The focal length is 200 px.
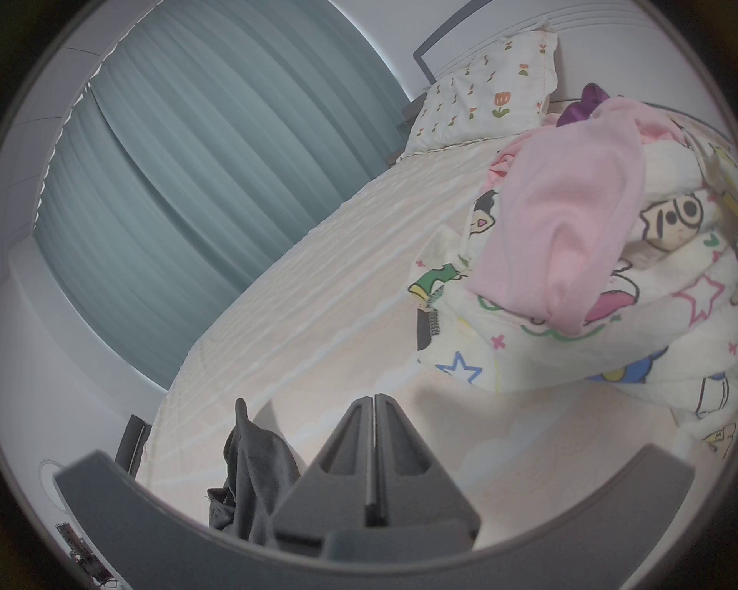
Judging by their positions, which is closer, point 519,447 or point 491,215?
point 519,447

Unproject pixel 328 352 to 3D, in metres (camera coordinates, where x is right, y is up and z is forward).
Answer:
(-0.041, -0.060, 0.200)

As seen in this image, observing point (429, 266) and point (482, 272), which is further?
point (429, 266)

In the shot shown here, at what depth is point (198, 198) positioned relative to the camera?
0.889m

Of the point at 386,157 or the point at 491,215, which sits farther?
the point at 386,157

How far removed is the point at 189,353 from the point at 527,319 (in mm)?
1431

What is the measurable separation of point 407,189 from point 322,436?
19.45 inches

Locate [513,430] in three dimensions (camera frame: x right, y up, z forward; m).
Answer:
(0.072, -0.067, 0.073)

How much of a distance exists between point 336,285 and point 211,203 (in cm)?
121.1

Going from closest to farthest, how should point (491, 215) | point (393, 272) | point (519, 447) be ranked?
point (519, 447) < point (491, 215) < point (393, 272)

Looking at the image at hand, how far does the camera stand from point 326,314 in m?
0.256

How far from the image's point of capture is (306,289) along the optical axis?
0.370 meters

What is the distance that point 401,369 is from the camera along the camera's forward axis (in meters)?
0.139

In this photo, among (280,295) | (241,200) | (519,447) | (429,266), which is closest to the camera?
(519,447)

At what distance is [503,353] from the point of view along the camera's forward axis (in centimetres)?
7.8

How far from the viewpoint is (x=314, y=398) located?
0.543 feet

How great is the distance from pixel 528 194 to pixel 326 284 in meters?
0.297

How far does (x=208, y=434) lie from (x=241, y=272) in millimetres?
1170

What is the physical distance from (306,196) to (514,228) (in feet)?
4.057

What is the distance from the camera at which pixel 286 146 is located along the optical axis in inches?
36.19

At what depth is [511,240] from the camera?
0.252 feet

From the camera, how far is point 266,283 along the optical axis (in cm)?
67.5

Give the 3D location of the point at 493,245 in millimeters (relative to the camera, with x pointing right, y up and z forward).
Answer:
(65, 26, 92)
